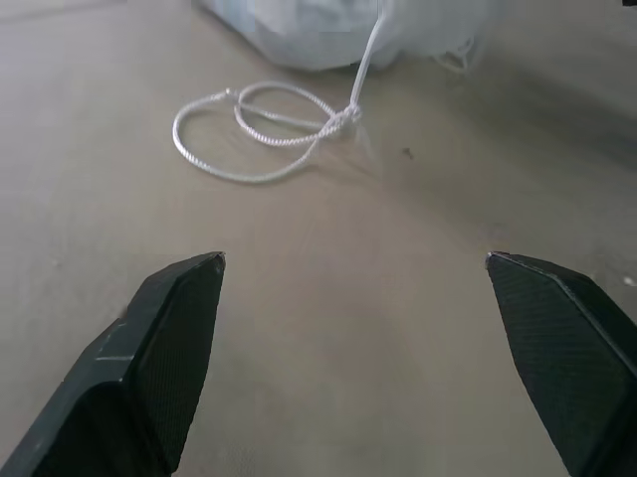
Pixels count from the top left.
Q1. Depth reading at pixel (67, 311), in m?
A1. About 0.123 m

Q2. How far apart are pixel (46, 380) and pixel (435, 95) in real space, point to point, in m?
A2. About 0.246 m

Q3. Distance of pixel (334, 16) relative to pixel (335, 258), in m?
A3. About 0.141 m

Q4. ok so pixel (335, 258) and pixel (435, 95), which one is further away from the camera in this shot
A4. Pixel (435, 95)

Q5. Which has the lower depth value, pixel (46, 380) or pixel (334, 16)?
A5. Pixel (46, 380)

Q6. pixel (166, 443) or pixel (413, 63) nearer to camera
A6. Pixel (166, 443)

